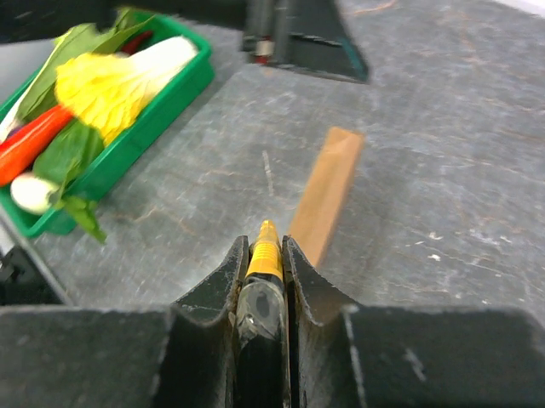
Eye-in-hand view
In this photo, of pixel (361, 142) and pixel (157, 105), the one closer to the camera is pixel (361, 142).
The distance from the camera to pixel (236, 103) is 0.504 meters.
The image puts pixel (521, 212) at a depth of 0.367 meters.
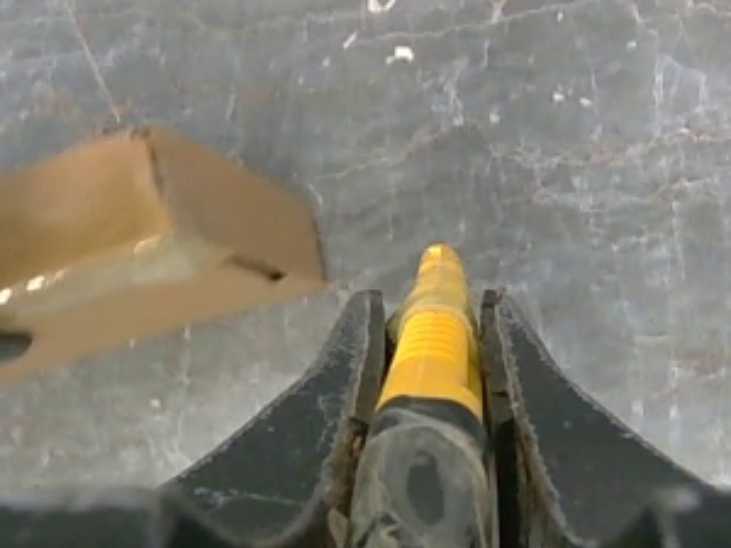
In this photo, of pixel (305, 403) and pixel (717, 451), the one closer to the camera is pixel (305, 403).
The distance from the camera to pixel (371, 42) is 0.378 meters.
The image puts pixel (257, 529) at a depth of 0.070 meters.
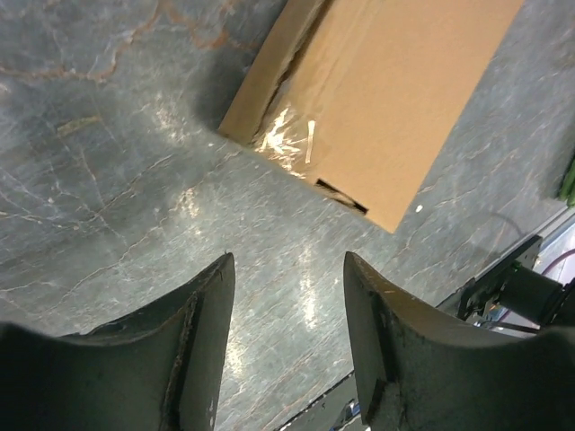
In this photo, of pixel (82, 31) and pixel (262, 241), the one closer to the camera is pixel (82, 31).
The distance from the camera to pixel (318, 206) is 0.224 meters.
The image puts pixel (554, 62) at a depth of 0.350 meters.
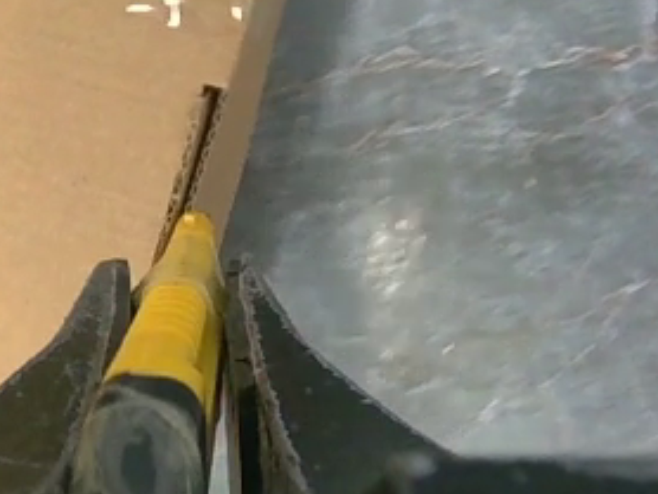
In this photo, of pixel (297, 398) and pixel (119, 325), the one closer to the camera is pixel (297, 398).
The distance from the camera to pixel (500, 145) is 0.246 meters.
The image puts pixel (107, 362) at a depth of 0.102 meters.
